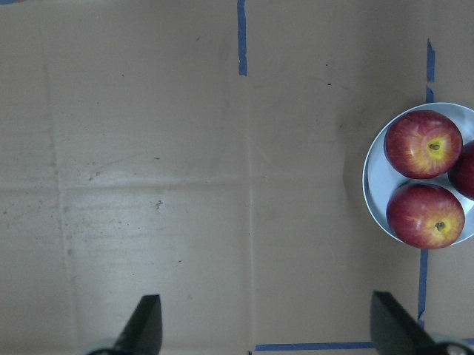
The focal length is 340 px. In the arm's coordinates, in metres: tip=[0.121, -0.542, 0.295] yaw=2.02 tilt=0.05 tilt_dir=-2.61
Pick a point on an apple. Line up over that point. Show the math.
Apple: at (424, 140)
Going straight down, the gripper lands at: (250, 209)
Error right in the picture: about 0.187 m
Error up in the picture: about 0.082 m
Picture right, in the arm's axes = (cos(yaw), sin(yaw)) = (cos(2.02), sin(2.02)) = (-0.434, 0.901)
Picture up, in the arm's axes = (-sin(yaw), cos(yaw)) = (-0.901, -0.434)
Move = error right * picture right + error up * picture up = 0.187 * (-0.434, 0.901) + 0.082 * (-0.901, -0.434) = (-0.155, 0.133) m
New position = tip + move = (0.121, -0.542) + (-0.155, 0.133) = (-0.034, -0.409) m
Length of the move = sqrt((-0.155)^2 + 0.133^2) = 0.204 m
Lined up already (within 0.02 m)? 0.204 >= 0.02, so no
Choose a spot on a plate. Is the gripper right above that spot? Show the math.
Plate: at (381, 179)
Going straight down, the gripper lands at: (250, 209)
Error right in the picture: about 0.167 m
Error up in the picture: about 0.037 m
Picture right, in the arm's axes = (cos(yaw), sin(yaw)) = (cos(2.02), sin(2.02)) = (-0.434, 0.901)
Picture up, in the arm's axes = (-sin(yaw), cos(yaw)) = (-0.901, -0.434)
Move = error right * picture right + error up * picture up = 0.167 * (-0.434, 0.901) + 0.037 * (-0.901, -0.434) = (-0.106, 0.134) m
New position = tip + move = (0.121, -0.542) + (-0.106, 0.134) = (0.015, -0.408) m
Length of the move = sqrt((-0.106)^2 + 0.134^2) = 0.171 m
Lined up (within 0.02 m)? 0.171 >= 0.02, so no
